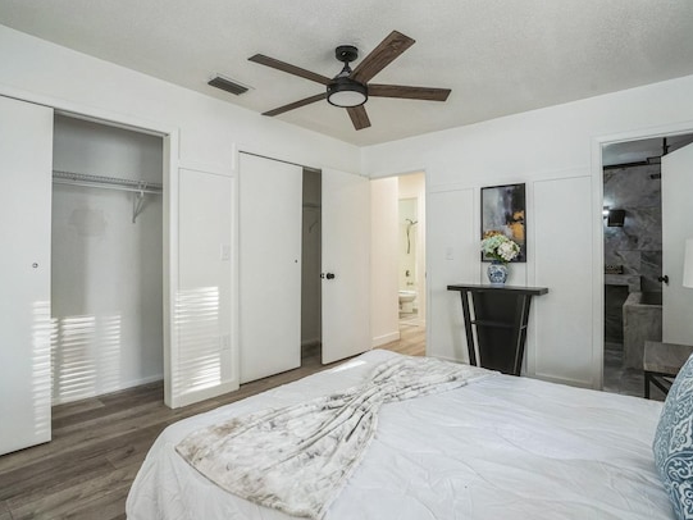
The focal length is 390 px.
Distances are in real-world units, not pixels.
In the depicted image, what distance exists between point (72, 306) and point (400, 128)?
3590 millimetres

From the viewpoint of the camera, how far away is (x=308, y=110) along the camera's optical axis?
3.71m

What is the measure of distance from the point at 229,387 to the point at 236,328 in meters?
0.52

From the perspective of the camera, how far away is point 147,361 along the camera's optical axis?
12.4 ft

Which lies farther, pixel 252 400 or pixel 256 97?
pixel 256 97

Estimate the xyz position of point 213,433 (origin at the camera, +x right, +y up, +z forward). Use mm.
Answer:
(-477, -621, 1386)

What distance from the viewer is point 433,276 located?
4343 mm

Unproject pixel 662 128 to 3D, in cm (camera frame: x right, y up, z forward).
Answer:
(253, 105, 315)

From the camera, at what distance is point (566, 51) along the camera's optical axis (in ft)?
8.69

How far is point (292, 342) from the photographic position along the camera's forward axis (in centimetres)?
414

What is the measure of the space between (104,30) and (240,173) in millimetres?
1470

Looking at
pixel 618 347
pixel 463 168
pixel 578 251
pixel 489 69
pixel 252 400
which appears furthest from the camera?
pixel 618 347

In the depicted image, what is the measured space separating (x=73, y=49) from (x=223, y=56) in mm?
992

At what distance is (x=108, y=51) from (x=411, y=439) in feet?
9.99

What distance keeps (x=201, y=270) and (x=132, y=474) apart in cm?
159

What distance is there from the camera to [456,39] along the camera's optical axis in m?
2.47

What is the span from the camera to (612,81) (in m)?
3.12

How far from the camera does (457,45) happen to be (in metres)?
2.55

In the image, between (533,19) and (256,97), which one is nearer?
(533,19)

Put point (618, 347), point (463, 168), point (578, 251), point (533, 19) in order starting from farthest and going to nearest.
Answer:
point (618, 347) → point (463, 168) → point (578, 251) → point (533, 19)

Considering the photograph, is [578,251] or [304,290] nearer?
[578,251]

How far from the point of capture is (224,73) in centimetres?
293

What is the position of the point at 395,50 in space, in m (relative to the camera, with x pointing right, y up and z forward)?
(0.25, 1.07, 1.99)
